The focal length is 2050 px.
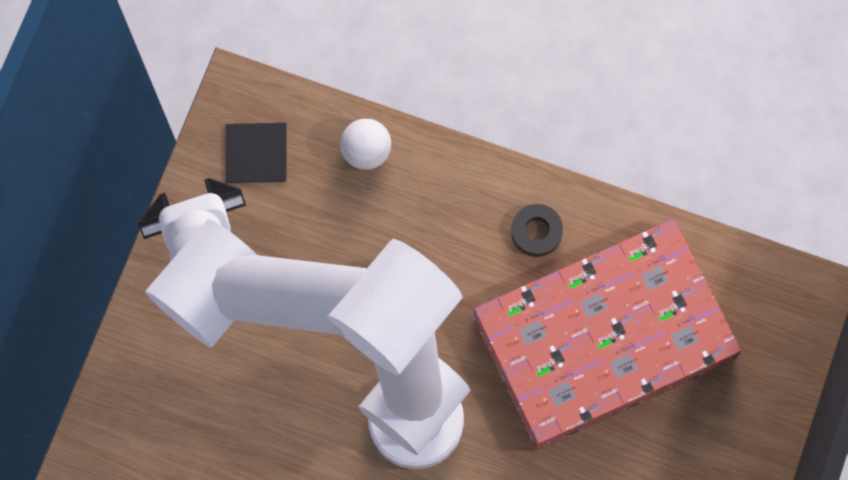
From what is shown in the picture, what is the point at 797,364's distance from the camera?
2.634 metres

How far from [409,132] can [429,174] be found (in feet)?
0.210

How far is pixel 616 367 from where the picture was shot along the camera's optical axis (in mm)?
2576

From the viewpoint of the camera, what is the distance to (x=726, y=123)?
3564 millimetres

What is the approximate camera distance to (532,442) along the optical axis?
8.557 ft

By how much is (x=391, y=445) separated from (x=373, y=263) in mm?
605

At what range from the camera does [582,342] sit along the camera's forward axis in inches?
101.77

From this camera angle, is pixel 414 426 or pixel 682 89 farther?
pixel 682 89

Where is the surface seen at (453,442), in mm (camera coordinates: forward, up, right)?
(2578, -255, 37)

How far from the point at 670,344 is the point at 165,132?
103.9 centimetres

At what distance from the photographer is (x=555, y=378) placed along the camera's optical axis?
8.443 feet

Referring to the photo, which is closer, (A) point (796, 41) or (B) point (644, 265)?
(B) point (644, 265)

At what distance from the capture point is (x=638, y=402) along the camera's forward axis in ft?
8.545

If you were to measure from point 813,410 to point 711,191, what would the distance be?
96.3 centimetres

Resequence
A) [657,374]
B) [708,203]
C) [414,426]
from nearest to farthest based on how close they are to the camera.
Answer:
[414,426], [657,374], [708,203]

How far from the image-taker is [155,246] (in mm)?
2682

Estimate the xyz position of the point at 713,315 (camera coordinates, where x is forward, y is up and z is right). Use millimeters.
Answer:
(2592, -96, 367)
